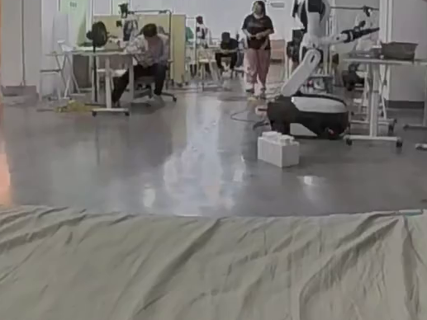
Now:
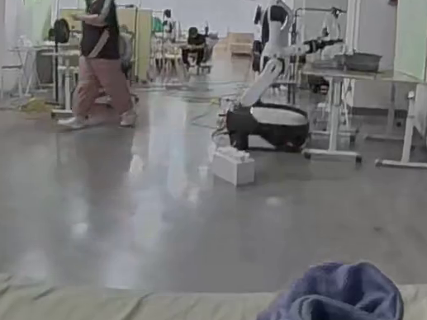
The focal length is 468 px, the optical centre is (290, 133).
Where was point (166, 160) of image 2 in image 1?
[209, 150]
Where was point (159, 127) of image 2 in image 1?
[196, 126]
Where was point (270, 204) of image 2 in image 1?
[316, 183]
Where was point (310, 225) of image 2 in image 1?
[356, 201]
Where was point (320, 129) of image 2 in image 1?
[359, 119]
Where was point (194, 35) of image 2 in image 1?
[227, 39]
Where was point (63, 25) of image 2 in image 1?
[100, 27]
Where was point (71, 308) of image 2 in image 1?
[151, 228]
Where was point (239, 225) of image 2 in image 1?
[287, 202]
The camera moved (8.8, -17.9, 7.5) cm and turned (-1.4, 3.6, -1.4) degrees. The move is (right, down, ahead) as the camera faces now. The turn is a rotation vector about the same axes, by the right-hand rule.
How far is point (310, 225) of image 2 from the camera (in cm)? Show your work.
Same point in image 1: (356, 201)
Lens distortion: small
Corrected for the turn = (356, 201) rotated by (1.4, -3.6, 1.4) degrees = (325, 190)
Parallax in y = 190 - 225 = -35 px
Pixels from centre = 190 - 133 = 57 px
Depth = (focal length · move down - pixels from centre · move ahead) / parallax = (468 · (-17.9) - 57 · 7.5) / (-35) = (-8377.2 - 427.5) / (-35) = -8804.7 / (-35) = 251.6 cm
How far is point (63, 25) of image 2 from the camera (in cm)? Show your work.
Same point in image 1: (100, 27)
Lens distortion: too large to triangulate
Estimated depth ≈ 554.4 cm
